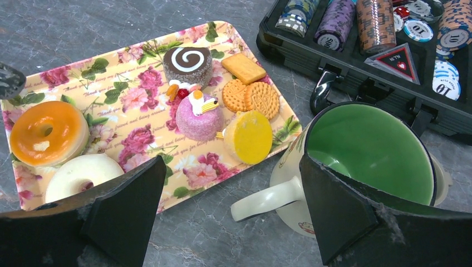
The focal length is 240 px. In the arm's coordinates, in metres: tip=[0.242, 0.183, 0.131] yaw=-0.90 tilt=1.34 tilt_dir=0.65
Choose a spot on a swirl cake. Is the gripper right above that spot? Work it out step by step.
Swirl cake: at (187, 61)
Going straight down, the gripper lands at: (221, 199)
Error right in the picture ≈ -0.047 m
Error up in the picture ≈ 0.151 m
Picture right, in the arm's axes = (cos(yaw), sin(yaw)) = (cos(-0.90), sin(-0.90)) = (0.622, -0.783)
Picture up, in the arm's axes = (-sin(yaw), cos(yaw)) = (0.783, 0.622)
Move = error right · picture right + error up · picture up = -0.047 · (0.622, -0.783) + 0.151 · (0.783, 0.622) = (0.089, 0.131) m
New position = tip + move = (0.242, 0.183) + (0.089, 0.131) = (0.331, 0.314) m
Length of the move = √(0.089² + 0.131²) = 0.158 m
Lined up (within 0.02 m)? 0.158 ≥ 0.02, so no
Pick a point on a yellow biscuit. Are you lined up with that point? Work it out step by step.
Yellow biscuit: at (238, 64)
Going straight down, the gripper lands at: (221, 199)
Error right in the picture ≈ 0.017 m
Error up in the picture ≈ 0.171 m
Picture right, in the arm's axes = (cos(yaw), sin(yaw)) = (cos(-0.90), sin(-0.90)) = (0.622, -0.783)
Picture up, in the arm's axes = (-sin(yaw), cos(yaw)) = (0.783, 0.622)
Move = error right · picture right + error up · picture up = 0.017 · (0.622, -0.783) + 0.171 · (0.783, 0.622) = (0.144, 0.093) m
New position = tip + move = (0.242, 0.183) + (0.144, 0.093) = (0.386, 0.276) m
Length of the move = √(0.144² + 0.093²) = 0.171 m
Lined up (within 0.02 m)? 0.171 ≥ 0.02, so no
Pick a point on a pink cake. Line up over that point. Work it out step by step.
Pink cake: at (198, 127)
Going straight down, the gripper lands at: (221, 199)
Error right in the picture ≈ -0.028 m
Error up in the picture ≈ 0.071 m
Picture right, in the arm's axes = (cos(yaw), sin(yaw)) = (cos(-0.90), sin(-0.90)) = (0.622, -0.783)
Picture up, in the arm's axes = (-sin(yaw), cos(yaw)) = (0.783, 0.622)
Move = error right · picture right + error up · picture up = -0.028 · (0.622, -0.783) + 0.071 · (0.783, 0.622) = (0.038, 0.066) m
New position = tip + move = (0.242, 0.183) + (0.038, 0.066) = (0.280, 0.249) m
Length of the move = √(0.038² + 0.066²) = 0.076 m
Lined up before the move (within 0.02 m)? 0.076 ≥ 0.02, so no
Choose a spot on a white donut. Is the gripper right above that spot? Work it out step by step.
White donut: at (94, 168)
Going straight down, the gripper lands at: (221, 199)
Error right in the picture ≈ -0.123 m
Error up in the picture ≈ 0.019 m
Picture right, in the arm's axes = (cos(yaw), sin(yaw)) = (cos(-0.90), sin(-0.90)) = (0.622, -0.783)
Picture up, in the arm's axes = (-sin(yaw), cos(yaw)) = (0.783, 0.622)
Move = error right · picture right + error up · picture up = -0.123 · (0.622, -0.783) + 0.019 · (0.783, 0.622) = (-0.062, 0.108) m
New position = tip + move = (0.242, 0.183) + (-0.062, 0.108) = (0.180, 0.291) m
Length of the move = √((-0.062)² + 0.108²) = 0.125 m
Lined up (within 0.02 m)? 0.125 ≥ 0.02, so no
